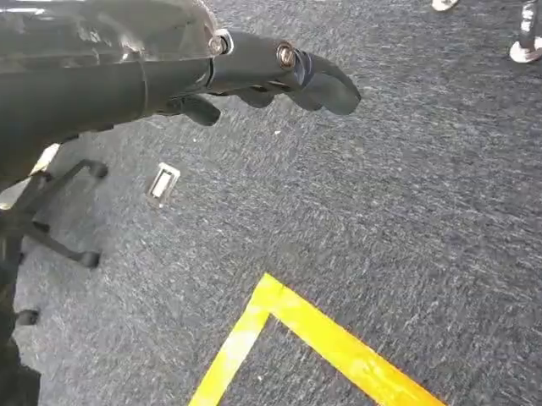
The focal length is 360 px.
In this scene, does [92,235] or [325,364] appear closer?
[325,364]

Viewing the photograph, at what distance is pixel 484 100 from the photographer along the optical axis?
61.0 cm

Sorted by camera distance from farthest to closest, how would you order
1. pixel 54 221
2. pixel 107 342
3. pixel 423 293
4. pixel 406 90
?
1. pixel 54 221
2. pixel 107 342
3. pixel 406 90
4. pixel 423 293

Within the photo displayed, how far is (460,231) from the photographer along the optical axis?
55.7 centimetres

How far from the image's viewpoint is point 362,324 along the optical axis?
1.942 ft

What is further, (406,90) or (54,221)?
(54,221)

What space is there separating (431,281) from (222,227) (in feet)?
1.523

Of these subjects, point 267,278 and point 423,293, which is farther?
point 267,278

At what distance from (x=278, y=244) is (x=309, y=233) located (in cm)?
7.2

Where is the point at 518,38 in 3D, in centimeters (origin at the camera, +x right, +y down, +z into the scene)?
(40.3, -26.8, 59.0)

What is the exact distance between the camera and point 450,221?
571 mm

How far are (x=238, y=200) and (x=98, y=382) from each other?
1.964ft

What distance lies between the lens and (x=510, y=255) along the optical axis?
509mm

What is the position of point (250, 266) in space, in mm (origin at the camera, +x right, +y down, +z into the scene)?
(-44, 134, 759)

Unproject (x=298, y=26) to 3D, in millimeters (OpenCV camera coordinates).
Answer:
(70, -454, 931)

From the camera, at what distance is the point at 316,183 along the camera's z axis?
738 mm

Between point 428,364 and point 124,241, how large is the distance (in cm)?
84.5

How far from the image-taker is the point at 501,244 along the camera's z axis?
20.45 inches

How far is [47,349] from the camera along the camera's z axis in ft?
3.585

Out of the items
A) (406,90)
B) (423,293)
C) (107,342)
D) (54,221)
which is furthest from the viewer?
(54,221)

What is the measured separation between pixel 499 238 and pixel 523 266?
1.94 inches

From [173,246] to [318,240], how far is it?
408 millimetres

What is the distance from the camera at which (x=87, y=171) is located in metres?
1.300
